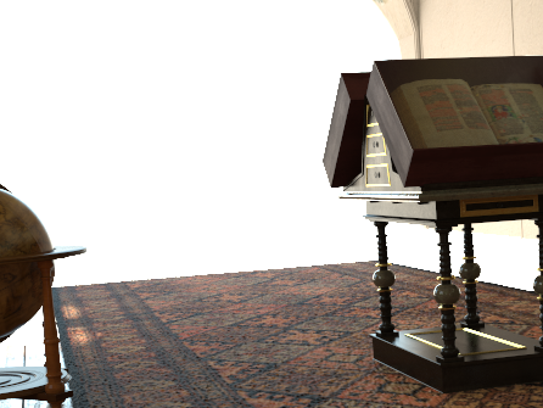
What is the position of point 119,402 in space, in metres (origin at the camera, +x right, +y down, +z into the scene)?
(-0.91, 1.20, 6.56)

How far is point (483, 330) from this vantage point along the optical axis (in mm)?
7225

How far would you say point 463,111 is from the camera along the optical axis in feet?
19.9

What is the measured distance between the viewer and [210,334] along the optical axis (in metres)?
9.18

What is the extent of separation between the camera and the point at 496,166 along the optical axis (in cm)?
597

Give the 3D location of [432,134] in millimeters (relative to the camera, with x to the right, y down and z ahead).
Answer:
(885, -380, 5891)

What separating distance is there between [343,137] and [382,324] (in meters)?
1.31

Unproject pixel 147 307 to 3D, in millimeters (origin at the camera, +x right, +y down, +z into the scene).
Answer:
(-1301, 1098, 11492)

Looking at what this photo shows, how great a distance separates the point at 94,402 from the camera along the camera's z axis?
260 inches

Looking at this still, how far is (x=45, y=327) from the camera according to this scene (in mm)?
6046

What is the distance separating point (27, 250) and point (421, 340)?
8.40 feet

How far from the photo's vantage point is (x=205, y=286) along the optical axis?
43.7ft

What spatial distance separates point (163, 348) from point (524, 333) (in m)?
2.82

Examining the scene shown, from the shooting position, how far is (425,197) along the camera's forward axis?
5908 millimetres

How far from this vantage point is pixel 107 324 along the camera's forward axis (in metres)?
10.3

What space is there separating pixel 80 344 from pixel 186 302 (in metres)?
2.64
